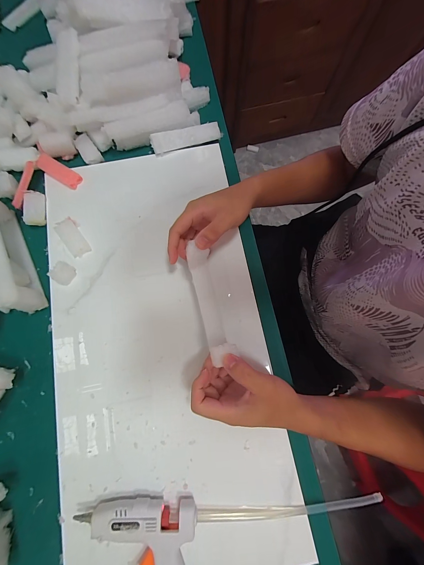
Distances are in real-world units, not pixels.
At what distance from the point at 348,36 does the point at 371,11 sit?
7.3 centimetres

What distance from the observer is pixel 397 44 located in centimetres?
84.4

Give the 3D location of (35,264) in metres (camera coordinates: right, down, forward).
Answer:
(-0.278, -0.028, 0.365)

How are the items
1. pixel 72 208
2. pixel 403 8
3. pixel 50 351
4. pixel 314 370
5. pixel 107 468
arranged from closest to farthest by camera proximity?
pixel 107 468
pixel 50 351
pixel 72 208
pixel 314 370
pixel 403 8

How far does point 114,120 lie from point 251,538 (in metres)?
0.62

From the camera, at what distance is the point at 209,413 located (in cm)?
25.2

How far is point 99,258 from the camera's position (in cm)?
36.0

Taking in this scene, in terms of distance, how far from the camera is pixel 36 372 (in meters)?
0.33

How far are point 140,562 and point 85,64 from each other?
0.67 metres

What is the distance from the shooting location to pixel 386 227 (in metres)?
0.26

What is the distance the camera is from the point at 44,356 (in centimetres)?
33.7

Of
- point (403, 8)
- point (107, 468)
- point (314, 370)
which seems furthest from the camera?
point (403, 8)

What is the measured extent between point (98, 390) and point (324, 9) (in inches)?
45.83

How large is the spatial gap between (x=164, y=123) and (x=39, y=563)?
0.63 meters

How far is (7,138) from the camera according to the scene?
37.3cm

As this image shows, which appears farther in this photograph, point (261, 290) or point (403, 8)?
point (403, 8)

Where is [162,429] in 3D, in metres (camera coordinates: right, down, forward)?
(-0.067, 0.196, 0.311)

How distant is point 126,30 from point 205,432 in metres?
0.60

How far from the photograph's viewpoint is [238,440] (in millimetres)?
308

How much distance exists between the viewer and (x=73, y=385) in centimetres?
32.4

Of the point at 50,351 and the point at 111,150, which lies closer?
the point at 50,351

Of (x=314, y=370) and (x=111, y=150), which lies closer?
(x=111, y=150)

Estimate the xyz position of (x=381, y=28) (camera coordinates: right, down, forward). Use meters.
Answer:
(0.570, -0.856, 0.779)
